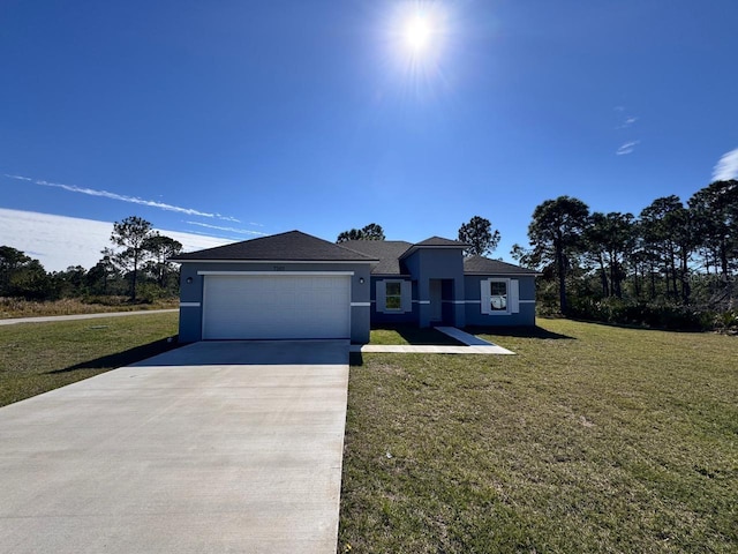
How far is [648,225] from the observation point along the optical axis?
2636 centimetres

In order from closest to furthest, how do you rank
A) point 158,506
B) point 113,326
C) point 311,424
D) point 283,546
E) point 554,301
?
1. point 283,546
2. point 158,506
3. point 311,424
4. point 113,326
5. point 554,301

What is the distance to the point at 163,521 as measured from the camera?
2.46 meters

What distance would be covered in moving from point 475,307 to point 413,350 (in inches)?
284

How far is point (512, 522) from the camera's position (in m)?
2.47

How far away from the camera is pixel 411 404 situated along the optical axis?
16.5ft

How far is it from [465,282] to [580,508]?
42.9 feet

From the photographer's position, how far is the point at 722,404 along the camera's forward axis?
5176 millimetres

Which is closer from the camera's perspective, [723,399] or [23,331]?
[723,399]

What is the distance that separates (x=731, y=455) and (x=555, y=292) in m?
22.8

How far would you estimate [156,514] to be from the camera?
2.54 meters

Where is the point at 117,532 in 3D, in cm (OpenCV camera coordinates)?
(-191, 194, 232)

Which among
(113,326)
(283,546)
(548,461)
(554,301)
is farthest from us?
(554,301)

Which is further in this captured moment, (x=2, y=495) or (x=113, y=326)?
(x=113, y=326)

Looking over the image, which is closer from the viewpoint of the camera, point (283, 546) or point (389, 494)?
point (283, 546)

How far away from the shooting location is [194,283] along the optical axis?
10336 mm

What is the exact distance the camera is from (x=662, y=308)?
1634 cm

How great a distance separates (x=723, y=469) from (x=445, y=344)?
7.10m

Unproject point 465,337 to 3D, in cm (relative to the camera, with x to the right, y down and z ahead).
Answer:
(370, 233, 1171)

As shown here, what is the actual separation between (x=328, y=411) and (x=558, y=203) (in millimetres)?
23841

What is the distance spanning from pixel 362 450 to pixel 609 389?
527cm

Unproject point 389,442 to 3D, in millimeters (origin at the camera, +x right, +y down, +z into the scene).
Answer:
(249, 2040, 3758)

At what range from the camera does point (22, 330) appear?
13.4 meters
